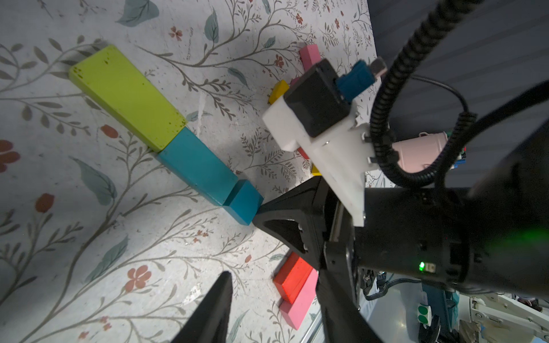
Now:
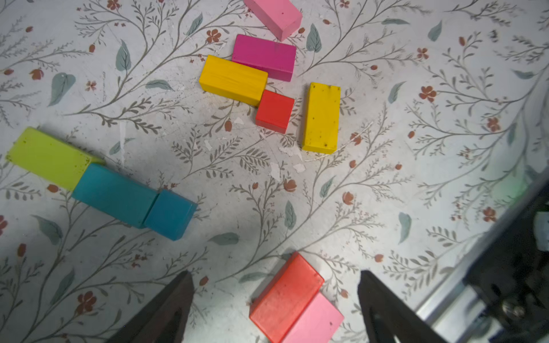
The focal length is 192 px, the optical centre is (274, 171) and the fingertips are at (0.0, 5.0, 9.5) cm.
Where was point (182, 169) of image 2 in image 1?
[245, 160]
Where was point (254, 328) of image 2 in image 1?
[273, 295]
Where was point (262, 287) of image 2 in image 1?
[280, 265]
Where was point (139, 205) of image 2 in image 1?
[225, 185]
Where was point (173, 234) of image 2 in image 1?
[247, 219]
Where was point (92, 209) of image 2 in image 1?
[161, 172]
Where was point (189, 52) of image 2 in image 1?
[263, 62]
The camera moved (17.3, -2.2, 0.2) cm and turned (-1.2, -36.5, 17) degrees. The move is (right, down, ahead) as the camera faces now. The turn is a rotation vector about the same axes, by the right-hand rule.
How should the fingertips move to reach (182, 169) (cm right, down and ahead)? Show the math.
Match in image 1: (245, 160)
Lens distortion: small
Without the rotation = (245, 160) rotated by (1.2, 36.5, -17) degrees = (371, 144)
Parallax in x = 371 - 182 = 189 px
Pixels from centre = 371 - 274 = 97 px
Depth = (focal length · move right - pixels from centre · move ahead) / parallax = (192 · 17.3 - 97 · 0.2) / 189 = (3321.6 - 19.4) / 189 = 3302.2 / 189 = 17.5 cm
Right of the camera = (x - centre x) · depth / focal length = (182 - 274) · 17.5 / 192 = -8.4 cm
Down from the camera = (y - centre y) · depth / focal length = (169 - 171) · 17.5 / 192 = -0.2 cm
Offset = (right, down, depth) - fingertips = (-8.4, -0.2, 17.5) - (0.0, 5.0, 9.5) = (-8.4, -5.2, 8.0) cm
Would closing now pinch that exact spot? no
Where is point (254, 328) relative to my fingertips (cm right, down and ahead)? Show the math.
Match in image 1: (273, 295)
Lens distortion: small
Without the rotation = (273, 295) rotated by (1.2, 36.5, -17) degrees = (465, 299)
Parallax in x = 465 - 254 = 211 px
Pixels from centre = 465 - 274 = 191 px
Depth = (focal length · move right - pixels from centre · move ahead) / parallax = (192 · 17.3 - 191 · 0.2) / 211 = (3321.6 - 38.2) / 211 = 3283.4 / 211 = 15.6 cm
Right of the camera ≈ -1.6 cm
Down from the camera ≈ 12.0 cm
Offset = (right, down, depth) - fingertips = (-1.6, 12.0, 15.6) - (0.0, 5.0, 9.5) = (-1.6, 7.0, 6.1) cm
Would closing now pinch that exact spot? no
